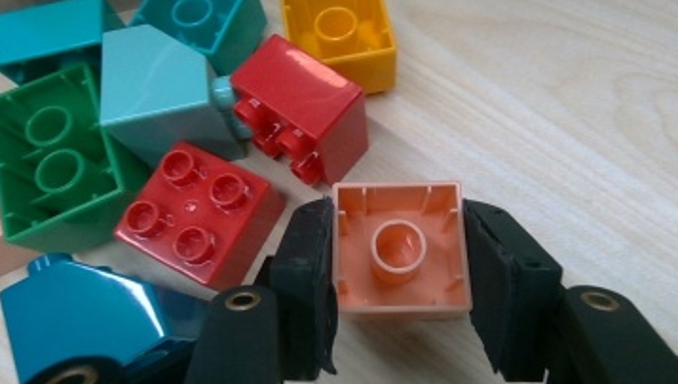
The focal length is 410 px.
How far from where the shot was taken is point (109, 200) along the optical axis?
11.3cm

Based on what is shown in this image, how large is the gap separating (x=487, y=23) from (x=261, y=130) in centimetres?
9.3

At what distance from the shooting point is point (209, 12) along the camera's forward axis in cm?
13.5

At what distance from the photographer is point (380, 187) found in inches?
3.57

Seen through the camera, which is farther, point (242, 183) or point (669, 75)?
point (669, 75)

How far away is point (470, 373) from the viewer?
0.347ft

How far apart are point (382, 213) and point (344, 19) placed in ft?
0.22

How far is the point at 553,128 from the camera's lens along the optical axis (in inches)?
5.13

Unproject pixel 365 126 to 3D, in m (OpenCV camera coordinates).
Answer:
(0.008, -0.019, 0.120)

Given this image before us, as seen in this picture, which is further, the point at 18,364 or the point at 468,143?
the point at 468,143

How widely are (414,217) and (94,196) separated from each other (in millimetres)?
84

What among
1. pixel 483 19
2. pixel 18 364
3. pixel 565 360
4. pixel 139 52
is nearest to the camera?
pixel 565 360

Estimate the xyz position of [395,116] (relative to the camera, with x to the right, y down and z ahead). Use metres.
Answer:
(0.019, -0.025, 0.138)

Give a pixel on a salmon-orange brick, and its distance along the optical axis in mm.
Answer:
[399,253], 94 mm

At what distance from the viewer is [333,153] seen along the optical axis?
0.11m

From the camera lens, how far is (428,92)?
0.460 feet

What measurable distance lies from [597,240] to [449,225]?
55 mm

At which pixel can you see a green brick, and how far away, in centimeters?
[52,168], 12.0 centimeters

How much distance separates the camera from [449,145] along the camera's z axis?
0.433 feet
